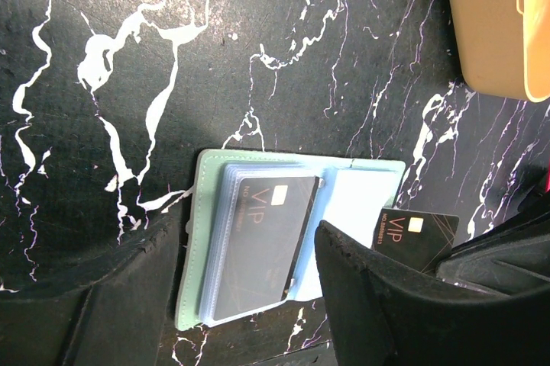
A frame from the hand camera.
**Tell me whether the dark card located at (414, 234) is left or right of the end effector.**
right

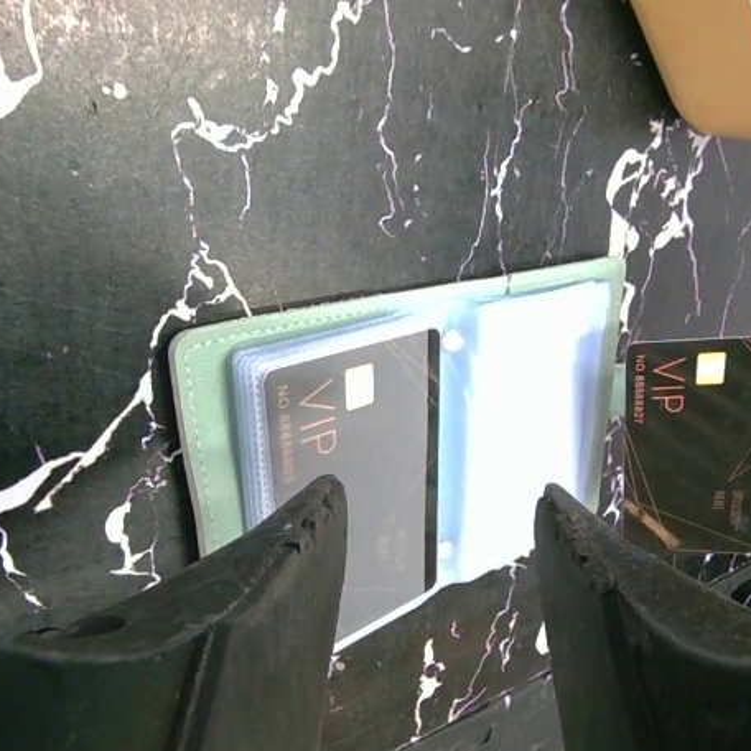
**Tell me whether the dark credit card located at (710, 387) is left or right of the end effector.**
right

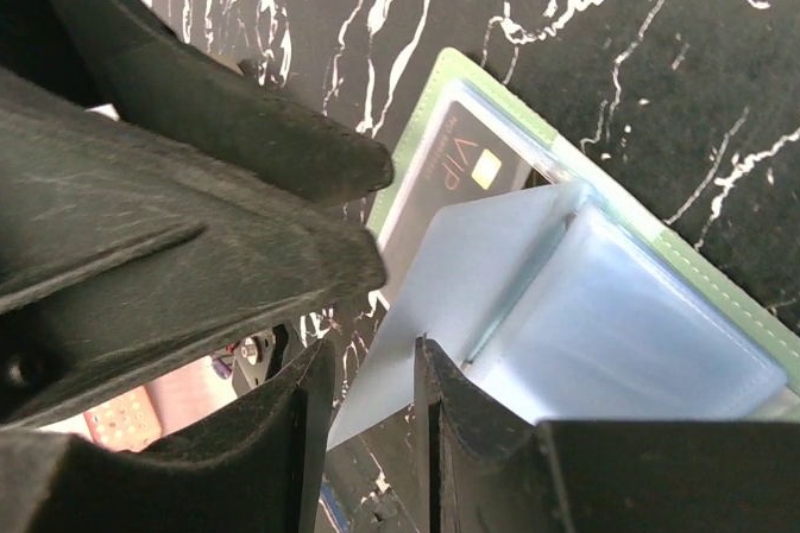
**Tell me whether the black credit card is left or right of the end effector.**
right

